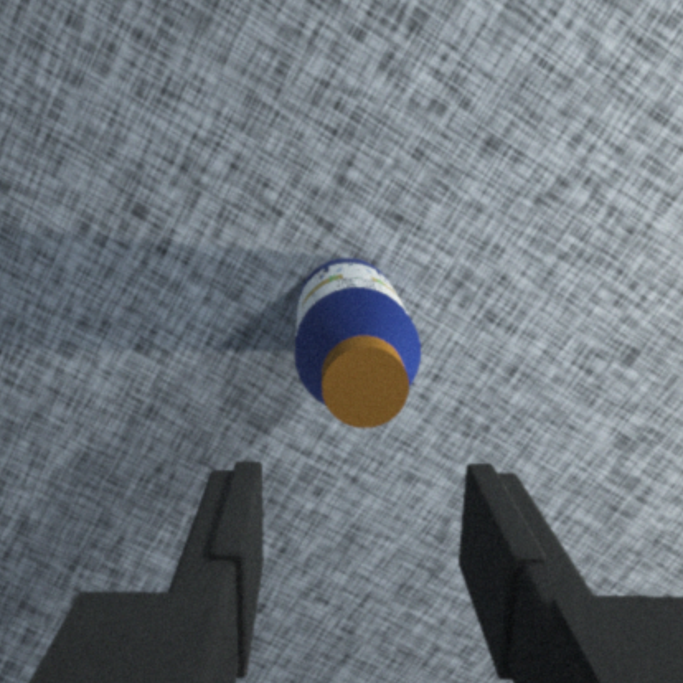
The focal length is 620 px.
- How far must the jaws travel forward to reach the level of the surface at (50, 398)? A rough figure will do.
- Close to 20 cm.
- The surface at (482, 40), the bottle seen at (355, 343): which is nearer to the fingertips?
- The bottle seen at (355, 343) — that one's closer.
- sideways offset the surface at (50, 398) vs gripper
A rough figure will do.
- Around 16 cm left.
